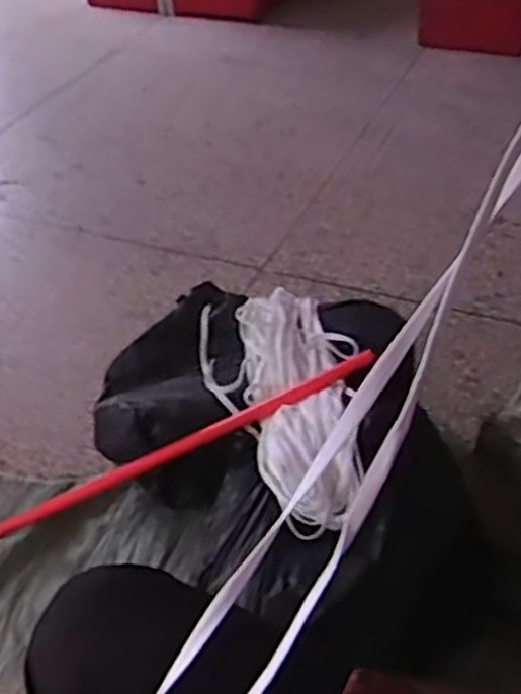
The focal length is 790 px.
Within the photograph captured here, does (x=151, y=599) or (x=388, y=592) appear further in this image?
(x=388, y=592)

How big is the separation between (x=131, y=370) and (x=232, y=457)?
0.256 meters

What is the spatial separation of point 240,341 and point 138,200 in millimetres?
867

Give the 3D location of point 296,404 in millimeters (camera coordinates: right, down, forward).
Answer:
(47, 74, 1020)

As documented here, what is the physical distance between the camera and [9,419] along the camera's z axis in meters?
1.378

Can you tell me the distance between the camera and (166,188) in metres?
2.019

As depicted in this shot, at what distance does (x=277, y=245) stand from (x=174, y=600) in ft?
4.020

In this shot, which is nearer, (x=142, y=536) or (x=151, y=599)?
(x=151, y=599)

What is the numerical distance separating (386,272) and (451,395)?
1.224 ft

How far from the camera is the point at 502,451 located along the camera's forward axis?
3.565 feet

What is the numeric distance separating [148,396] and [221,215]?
832 millimetres

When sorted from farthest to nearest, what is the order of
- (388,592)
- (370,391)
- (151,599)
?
1. (388,592)
2. (151,599)
3. (370,391)

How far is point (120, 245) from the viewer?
1.765 metres

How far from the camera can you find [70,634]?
1.742 feet

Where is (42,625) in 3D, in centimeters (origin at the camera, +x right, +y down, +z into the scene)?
(-14.9, 19.1, 54.2)

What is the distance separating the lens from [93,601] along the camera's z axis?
0.551 meters

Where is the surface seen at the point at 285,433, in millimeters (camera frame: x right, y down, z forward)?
(31, 107, 978)

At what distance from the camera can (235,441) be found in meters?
1.033

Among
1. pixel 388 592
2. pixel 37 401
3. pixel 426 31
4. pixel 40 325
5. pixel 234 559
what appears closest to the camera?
pixel 234 559

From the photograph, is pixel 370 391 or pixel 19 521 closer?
pixel 370 391

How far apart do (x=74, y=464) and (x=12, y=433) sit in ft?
0.487

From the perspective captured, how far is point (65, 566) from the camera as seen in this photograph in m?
1.137

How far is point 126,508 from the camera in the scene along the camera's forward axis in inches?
46.84
